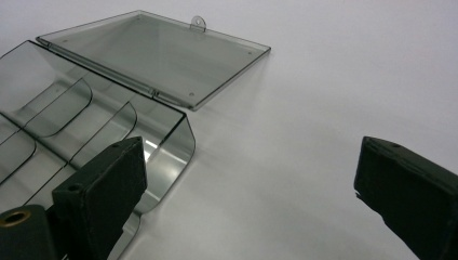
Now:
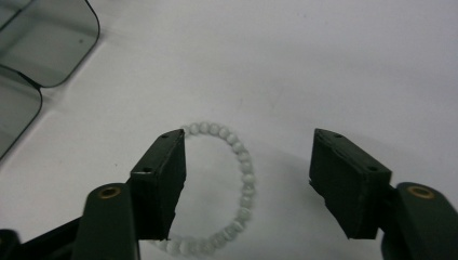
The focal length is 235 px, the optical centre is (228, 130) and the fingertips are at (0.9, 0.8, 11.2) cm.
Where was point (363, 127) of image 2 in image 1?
out of view
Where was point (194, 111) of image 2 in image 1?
out of view
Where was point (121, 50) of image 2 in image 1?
[211, 172]
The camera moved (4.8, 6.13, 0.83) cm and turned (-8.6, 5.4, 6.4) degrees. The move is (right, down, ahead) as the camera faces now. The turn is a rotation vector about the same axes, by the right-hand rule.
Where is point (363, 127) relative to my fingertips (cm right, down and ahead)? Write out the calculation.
Match in image 1: out of view, so can't triangulate
Estimated depth ≈ 12.5 cm
Right of the camera = (x − centre x) × depth ÷ focal length = (363 − 228) × 12.5 ÷ 235 = 7.2 cm
Down from the camera = (y − centre y) × depth ÷ focal length = (127 − 130) × 12.5 ÷ 235 = -0.2 cm
From the fingertips = (right, down, depth) − fingertips = (7.2, -0.2, 12.5) − (0.9, 0.8, 11.2) = (6.3, -1.0, 1.3) cm
Between the fingers? no
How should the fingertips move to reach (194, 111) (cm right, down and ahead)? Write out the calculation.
Match in image 1: out of view, so can't triangulate
Estimated depth ≈ 13.5 cm
Right of the camera = (x − centre x) × depth ÷ focal length = (194 − 228) × 13.5 ÷ 235 = -2.0 cm
Down from the camera = (y − centre y) × depth ÷ focal length = (111 − 130) × 13.5 ÷ 235 = -1.1 cm
From the fingertips = (right, down, depth) − fingertips = (-2.0, -1.1, 13.5) − (0.9, 0.8, 11.2) = (-2.9, -1.9, 2.3) cm
Between the fingers? no
